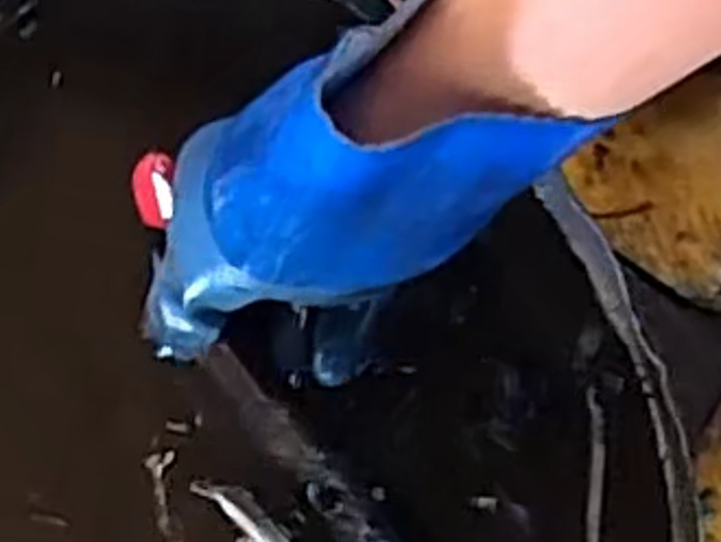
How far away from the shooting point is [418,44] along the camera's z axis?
14.36 inches

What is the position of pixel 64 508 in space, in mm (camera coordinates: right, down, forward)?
(-116, 92, 511)

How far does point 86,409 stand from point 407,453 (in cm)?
12.9

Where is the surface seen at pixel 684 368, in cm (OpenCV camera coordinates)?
(21.4, 6.4, 82.7)

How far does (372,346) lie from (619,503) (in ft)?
0.38

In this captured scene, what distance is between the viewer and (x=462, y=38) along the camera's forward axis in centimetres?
36.1

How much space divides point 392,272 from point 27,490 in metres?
0.19

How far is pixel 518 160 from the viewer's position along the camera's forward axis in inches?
14.99

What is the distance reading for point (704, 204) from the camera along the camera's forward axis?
33.70 inches

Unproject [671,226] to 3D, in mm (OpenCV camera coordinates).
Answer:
(213, -31, 853)

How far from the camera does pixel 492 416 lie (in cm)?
50.9

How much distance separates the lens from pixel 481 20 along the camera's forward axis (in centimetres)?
35.7

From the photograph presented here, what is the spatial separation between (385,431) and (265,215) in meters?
0.14

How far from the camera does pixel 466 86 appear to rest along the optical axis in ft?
1.20

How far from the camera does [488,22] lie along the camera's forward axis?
35.6 cm

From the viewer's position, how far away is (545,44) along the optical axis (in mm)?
351

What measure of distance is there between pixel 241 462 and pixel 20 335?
0.11 metres
